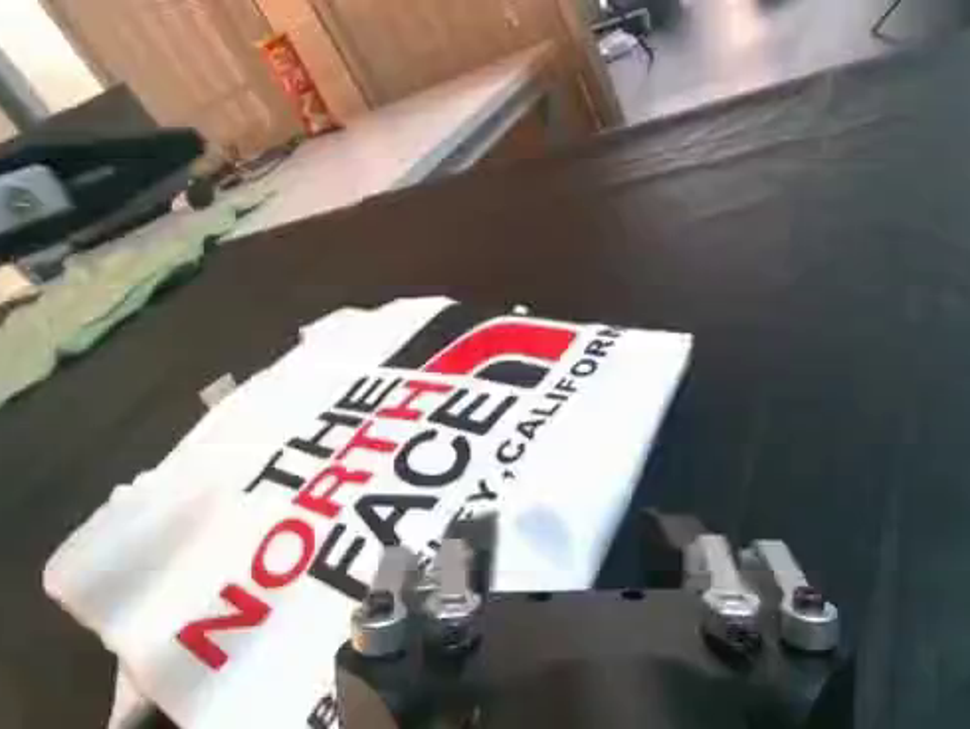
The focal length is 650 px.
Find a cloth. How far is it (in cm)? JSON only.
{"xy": [438, 413], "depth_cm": 28.9}
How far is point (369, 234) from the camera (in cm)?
65.7
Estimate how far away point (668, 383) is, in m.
0.26
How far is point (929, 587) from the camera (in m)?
0.17
